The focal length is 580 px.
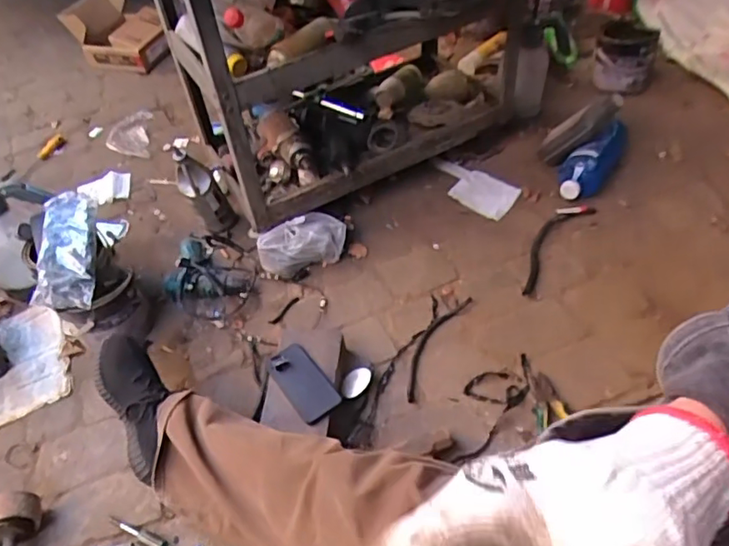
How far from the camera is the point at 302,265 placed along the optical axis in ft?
3.929

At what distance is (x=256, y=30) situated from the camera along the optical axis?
3.091ft

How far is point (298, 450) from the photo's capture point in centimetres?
74.5

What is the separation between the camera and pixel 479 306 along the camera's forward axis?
114.4 cm

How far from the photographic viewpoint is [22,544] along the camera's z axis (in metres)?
0.882

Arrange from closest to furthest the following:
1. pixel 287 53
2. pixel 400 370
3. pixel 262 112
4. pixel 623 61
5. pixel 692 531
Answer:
1. pixel 692 531
2. pixel 287 53
3. pixel 400 370
4. pixel 262 112
5. pixel 623 61

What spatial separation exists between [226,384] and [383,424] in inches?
11.77

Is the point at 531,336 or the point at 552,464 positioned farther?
the point at 531,336

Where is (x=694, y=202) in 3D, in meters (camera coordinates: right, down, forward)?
(0.740, -0.160, 1.365)

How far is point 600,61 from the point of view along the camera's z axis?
61.36 inches

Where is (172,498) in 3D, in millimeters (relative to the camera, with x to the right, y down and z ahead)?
(-294, 343, 878)

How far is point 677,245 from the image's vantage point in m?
1.284

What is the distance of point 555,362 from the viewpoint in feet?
3.579

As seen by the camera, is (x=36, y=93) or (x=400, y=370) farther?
(x=36, y=93)

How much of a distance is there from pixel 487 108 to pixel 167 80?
90.0 cm

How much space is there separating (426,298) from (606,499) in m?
0.997

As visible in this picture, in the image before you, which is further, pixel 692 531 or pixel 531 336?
pixel 531 336

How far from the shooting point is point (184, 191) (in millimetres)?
1188

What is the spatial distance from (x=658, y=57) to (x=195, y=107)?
1.328m

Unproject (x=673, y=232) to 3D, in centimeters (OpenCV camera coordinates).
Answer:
(66.5, -8.9, 130.9)

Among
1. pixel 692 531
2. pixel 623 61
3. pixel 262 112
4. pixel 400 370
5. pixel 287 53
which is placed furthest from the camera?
pixel 623 61

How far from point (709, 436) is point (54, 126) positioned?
168.7cm

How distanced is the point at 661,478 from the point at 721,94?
1.757m
